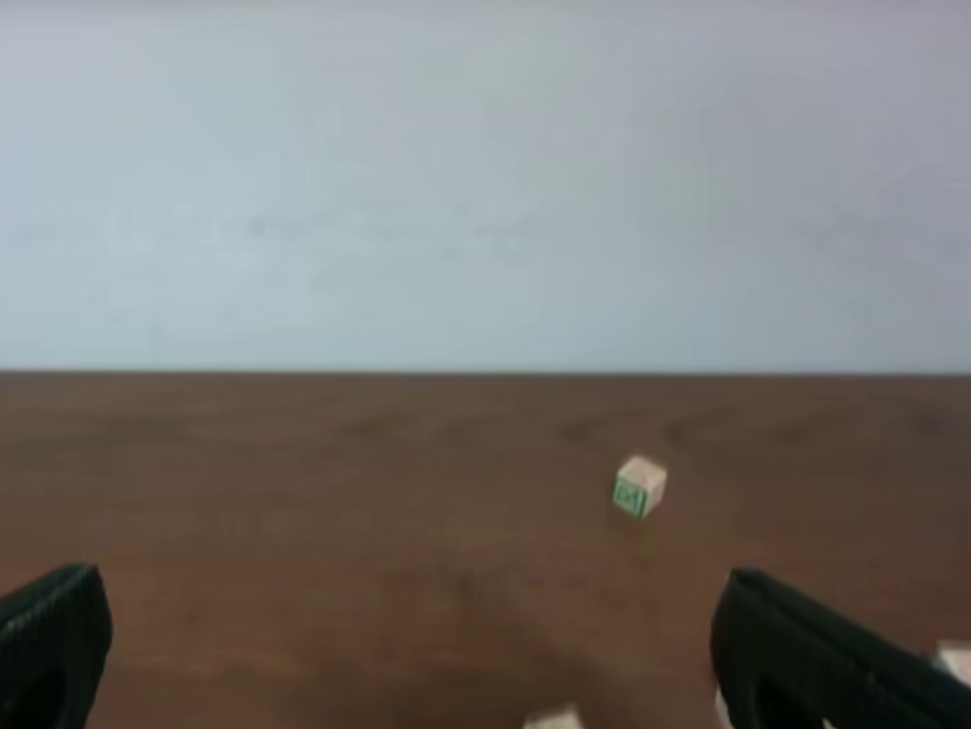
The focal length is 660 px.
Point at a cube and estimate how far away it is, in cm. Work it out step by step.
Pixel: (640, 476)
Opposite edges: (627, 509), (651, 462)
Span in the image = √((651 - 627)² + (509 - 462)²) = 53 px
Actual span ≈ 4.2 cm
Distance = focal length × actual span / span in the image = 660 × 4.2 / 53 = 52.3 cm
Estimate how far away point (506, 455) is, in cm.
58.8
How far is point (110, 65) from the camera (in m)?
0.61
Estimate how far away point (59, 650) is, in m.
0.08
